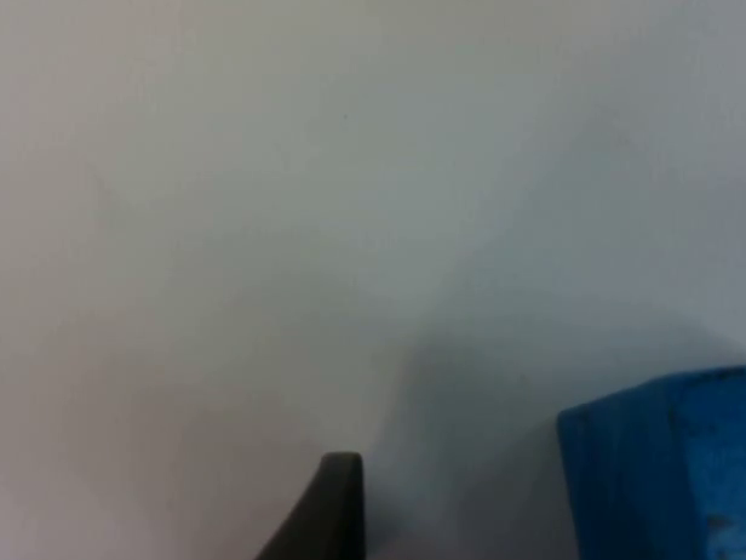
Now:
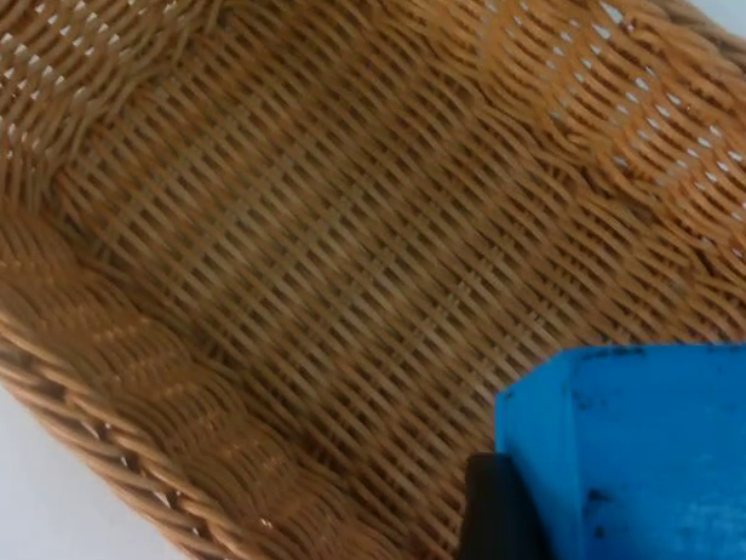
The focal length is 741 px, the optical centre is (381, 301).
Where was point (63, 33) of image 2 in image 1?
out of view
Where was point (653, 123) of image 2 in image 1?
out of view
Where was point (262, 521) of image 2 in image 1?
out of view
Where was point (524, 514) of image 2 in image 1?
on the gripper
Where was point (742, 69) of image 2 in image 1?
out of view
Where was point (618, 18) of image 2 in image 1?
out of view
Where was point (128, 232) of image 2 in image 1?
out of view
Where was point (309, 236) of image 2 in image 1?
out of view
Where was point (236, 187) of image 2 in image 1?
out of view
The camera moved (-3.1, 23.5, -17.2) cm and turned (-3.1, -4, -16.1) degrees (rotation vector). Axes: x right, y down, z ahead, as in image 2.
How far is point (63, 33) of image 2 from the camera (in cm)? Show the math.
Same point in image 1: out of view, so can't triangulate
Estimated depth ≈ 22.8 cm
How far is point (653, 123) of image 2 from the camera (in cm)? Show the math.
Same point in image 1: out of view, so can't triangulate
Estimated depth ≈ 22.6 cm
